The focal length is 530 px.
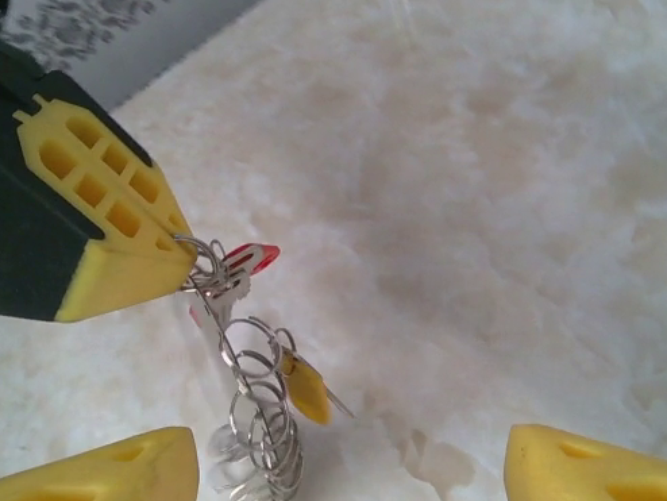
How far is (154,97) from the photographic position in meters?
0.586

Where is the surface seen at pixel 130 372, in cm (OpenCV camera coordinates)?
(-14.4, 8.6, 38.0)

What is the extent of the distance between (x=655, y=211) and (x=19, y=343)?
476 millimetres

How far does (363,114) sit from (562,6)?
197 mm

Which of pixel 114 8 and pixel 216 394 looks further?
pixel 114 8

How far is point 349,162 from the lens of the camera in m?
0.428

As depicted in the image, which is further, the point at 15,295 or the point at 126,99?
the point at 126,99

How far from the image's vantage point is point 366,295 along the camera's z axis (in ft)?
1.155

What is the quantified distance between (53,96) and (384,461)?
9.21 inches

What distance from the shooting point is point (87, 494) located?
71 mm

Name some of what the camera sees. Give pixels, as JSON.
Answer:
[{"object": "yellow-headed key", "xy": [307, 388]}, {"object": "keyring", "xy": [257, 428]}]

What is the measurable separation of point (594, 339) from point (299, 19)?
46.0 centimetres

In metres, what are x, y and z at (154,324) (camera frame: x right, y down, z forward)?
(-0.132, 0.055, 0.397)

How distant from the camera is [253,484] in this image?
30.5cm

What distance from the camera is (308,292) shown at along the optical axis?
368 mm

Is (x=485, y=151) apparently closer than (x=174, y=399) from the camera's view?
No

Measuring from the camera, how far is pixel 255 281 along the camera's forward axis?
0.388 m

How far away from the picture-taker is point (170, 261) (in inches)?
6.44
